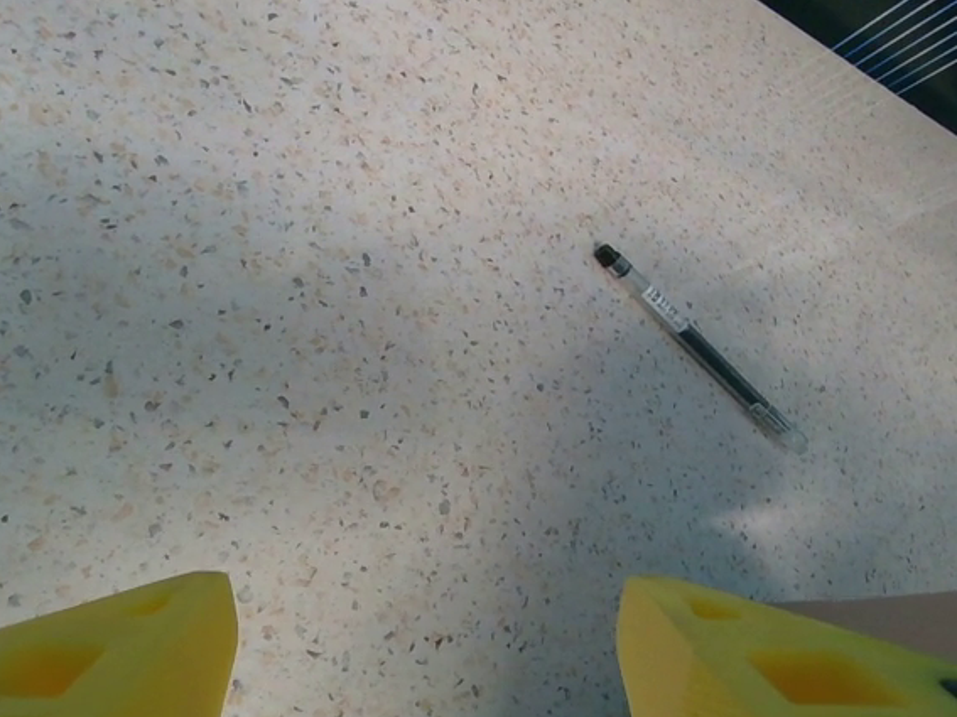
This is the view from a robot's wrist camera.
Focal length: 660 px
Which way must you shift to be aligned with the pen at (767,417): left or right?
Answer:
Right
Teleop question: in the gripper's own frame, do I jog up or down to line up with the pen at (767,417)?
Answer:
Down
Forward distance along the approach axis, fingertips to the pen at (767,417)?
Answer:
7.7 inches
